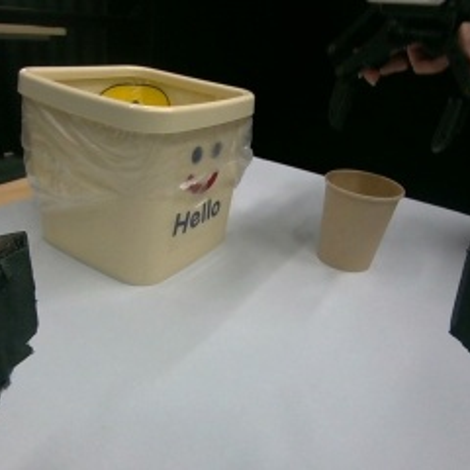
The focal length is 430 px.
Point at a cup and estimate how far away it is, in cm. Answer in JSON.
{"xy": [355, 235], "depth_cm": 38.5}
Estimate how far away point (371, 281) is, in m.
0.399
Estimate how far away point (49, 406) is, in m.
0.240
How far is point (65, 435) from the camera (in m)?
0.224
